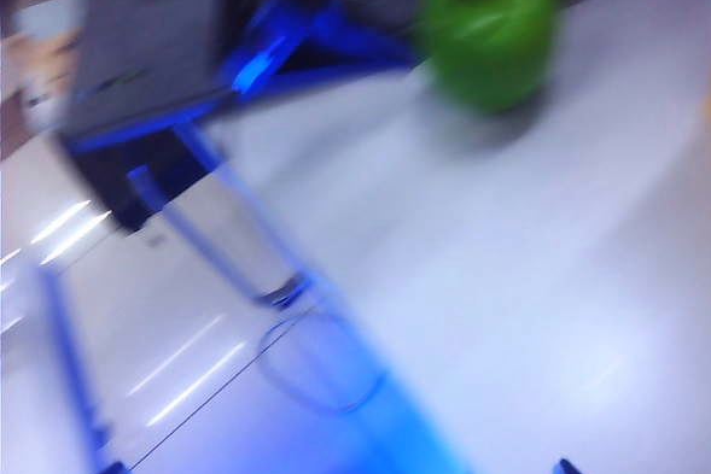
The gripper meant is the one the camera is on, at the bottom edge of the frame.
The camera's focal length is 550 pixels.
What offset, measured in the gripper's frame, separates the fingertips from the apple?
Right: 55 millimeters, up: 29 millimeters and forward: 243 millimeters
